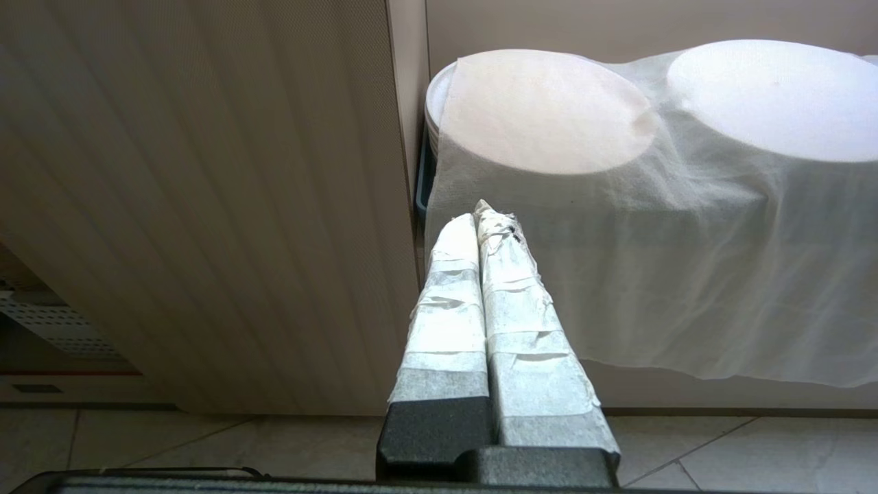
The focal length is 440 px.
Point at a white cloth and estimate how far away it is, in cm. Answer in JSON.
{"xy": [651, 261], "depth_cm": 41.6}
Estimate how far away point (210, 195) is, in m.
0.377
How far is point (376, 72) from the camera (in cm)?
29.4
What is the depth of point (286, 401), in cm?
65.2
